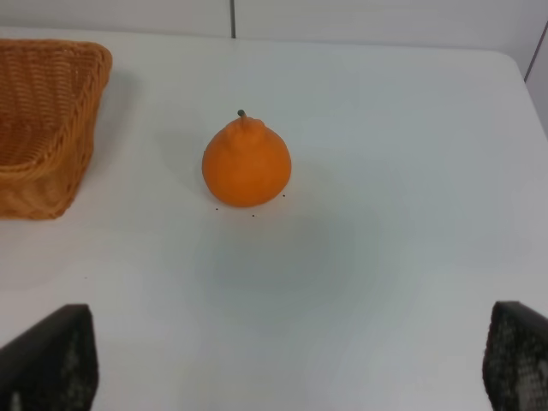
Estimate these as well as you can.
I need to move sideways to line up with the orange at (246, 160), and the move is 18 mm left.
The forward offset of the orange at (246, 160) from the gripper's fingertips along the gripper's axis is 347 mm.
